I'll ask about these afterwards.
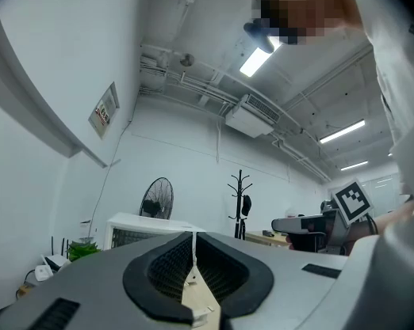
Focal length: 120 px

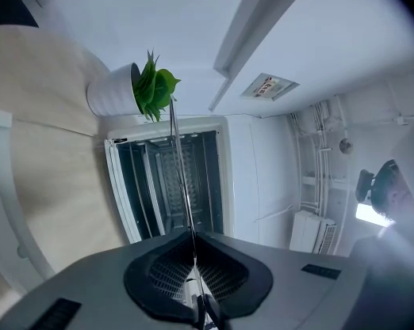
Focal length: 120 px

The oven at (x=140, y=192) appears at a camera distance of 0.28 meters.
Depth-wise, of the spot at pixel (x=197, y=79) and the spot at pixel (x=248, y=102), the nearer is the spot at pixel (x=197, y=79).
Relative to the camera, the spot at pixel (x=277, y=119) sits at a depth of 2.02 meters.
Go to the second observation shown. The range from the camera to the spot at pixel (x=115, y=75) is 0.14 meters.
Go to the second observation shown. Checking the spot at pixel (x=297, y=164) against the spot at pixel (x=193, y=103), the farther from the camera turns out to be the spot at pixel (x=297, y=164).
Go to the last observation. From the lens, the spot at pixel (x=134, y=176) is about 0.27 meters away.
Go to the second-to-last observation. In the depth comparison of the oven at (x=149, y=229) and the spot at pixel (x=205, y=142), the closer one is the oven at (x=149, y=229).
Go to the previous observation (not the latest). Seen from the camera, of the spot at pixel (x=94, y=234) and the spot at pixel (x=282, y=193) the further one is the spot at pixel (x=282, y=193).
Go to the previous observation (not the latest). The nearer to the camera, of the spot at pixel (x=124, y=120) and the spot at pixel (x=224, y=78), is the spot at pixel (x=124, y=120).
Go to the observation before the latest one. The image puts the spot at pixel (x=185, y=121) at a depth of 2.27 meters.
